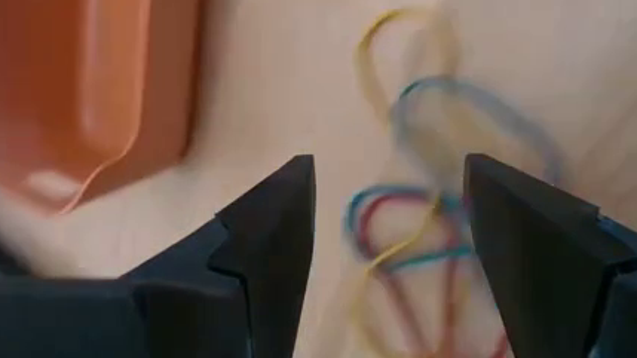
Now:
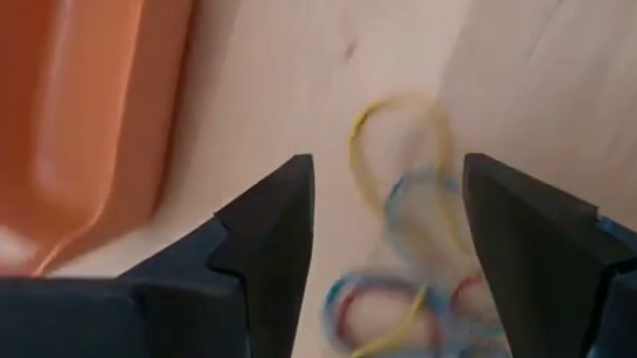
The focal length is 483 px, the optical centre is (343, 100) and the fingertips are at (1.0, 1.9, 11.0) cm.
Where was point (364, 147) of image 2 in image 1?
[374, 56]
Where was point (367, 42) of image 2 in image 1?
out of view
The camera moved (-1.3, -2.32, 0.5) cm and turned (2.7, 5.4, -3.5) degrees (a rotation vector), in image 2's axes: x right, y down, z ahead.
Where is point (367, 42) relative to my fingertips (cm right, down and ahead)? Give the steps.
Same point in image 1: out of view, so can't triangulate
Estimated depth ≈ 17.8 cm
Right of the camera = (x - centre x) · depth / focal length = (367 - 343) · 17.8 / 483 = 0.9 cm
Down from the camera = (y - centre y) · depth / focal length = (42 - 100) · 17.8 / 483 = -2.1 cm
From the fingertips = (right, down, depth) - fingertips = (0.9, -2.1, 17.8) - (1.0, 1.9, 11.0) = (-0.1, -4.0, 6.8) cm
Between the fingers? no
